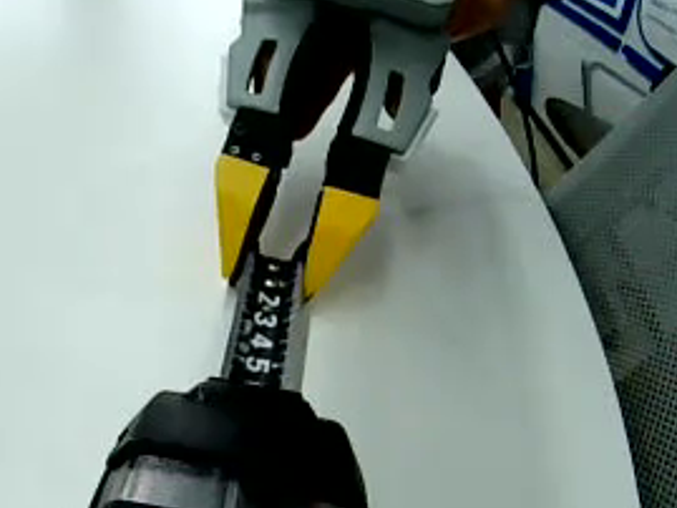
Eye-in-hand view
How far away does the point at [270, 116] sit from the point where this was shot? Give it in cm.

21.0

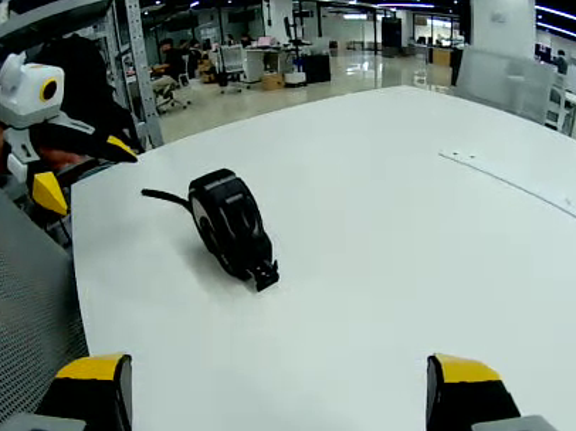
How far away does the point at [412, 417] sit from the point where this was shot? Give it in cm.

15.4

